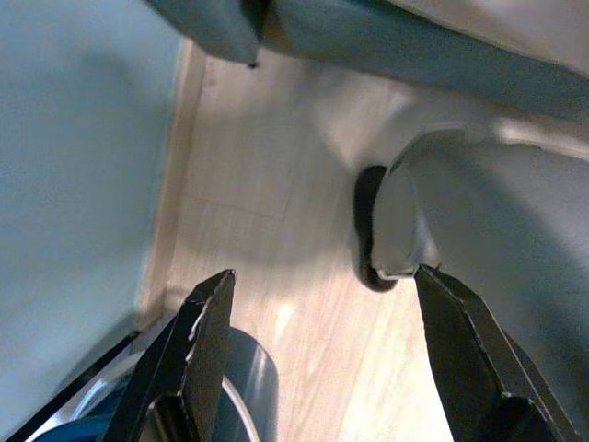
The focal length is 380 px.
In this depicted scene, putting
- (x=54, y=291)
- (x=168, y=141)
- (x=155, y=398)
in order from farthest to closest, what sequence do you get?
1. (x=168, y=141)
2. (x=54, y=291)
3. (x=155, y=398)

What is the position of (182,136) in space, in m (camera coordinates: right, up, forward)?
(-0.176, 0.128, 0.574)

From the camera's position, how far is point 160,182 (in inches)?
21.78

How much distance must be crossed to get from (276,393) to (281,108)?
475 millimetres

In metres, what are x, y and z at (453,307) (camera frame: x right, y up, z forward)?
(0.038, -0.021, 0.089)

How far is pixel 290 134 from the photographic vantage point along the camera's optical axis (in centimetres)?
59.4

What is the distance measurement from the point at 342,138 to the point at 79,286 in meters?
0.41

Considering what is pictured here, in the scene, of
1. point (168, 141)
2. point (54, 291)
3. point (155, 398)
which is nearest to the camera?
point (155, 398)

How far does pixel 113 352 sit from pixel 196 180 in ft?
0.95

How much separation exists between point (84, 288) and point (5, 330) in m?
0.10

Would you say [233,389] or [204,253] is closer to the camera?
[233,389]

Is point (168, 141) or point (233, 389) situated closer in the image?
point (233, 389)

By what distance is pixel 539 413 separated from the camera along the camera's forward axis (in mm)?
65

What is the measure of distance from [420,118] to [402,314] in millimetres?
313

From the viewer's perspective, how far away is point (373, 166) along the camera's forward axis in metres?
0.58

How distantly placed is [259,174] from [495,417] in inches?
22.05

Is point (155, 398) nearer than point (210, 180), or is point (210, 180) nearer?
point (155, 398)

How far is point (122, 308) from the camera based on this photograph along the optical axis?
21.50 inches

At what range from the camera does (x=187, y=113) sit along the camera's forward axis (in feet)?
1.85

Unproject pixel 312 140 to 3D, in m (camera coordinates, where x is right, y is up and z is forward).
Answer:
(0.024, 0.126, 0.590)

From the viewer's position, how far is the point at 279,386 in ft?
2.15

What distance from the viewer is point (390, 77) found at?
55.8cm

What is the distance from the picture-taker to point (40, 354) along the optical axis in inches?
15.49
